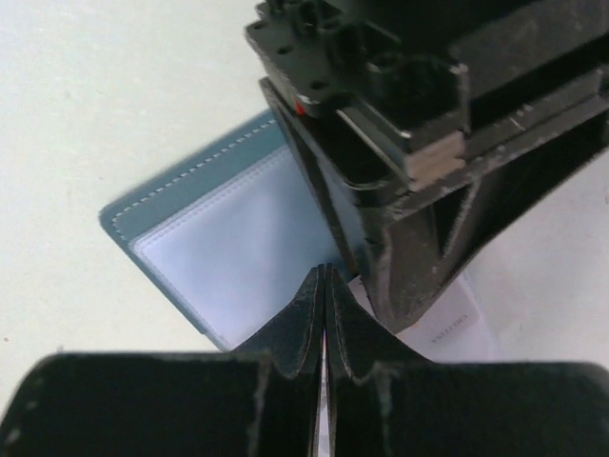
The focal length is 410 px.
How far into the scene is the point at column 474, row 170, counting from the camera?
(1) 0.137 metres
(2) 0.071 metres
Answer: (2)
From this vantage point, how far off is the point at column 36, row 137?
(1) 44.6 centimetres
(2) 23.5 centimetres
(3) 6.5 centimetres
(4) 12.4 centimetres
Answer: (4)
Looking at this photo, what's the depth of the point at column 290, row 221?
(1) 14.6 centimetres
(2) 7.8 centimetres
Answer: (1)
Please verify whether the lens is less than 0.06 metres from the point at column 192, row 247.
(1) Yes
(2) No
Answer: (2)
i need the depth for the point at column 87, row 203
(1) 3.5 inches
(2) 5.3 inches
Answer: (2)
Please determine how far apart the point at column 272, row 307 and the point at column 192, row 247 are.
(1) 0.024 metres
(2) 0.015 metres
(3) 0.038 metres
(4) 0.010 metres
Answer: (3)
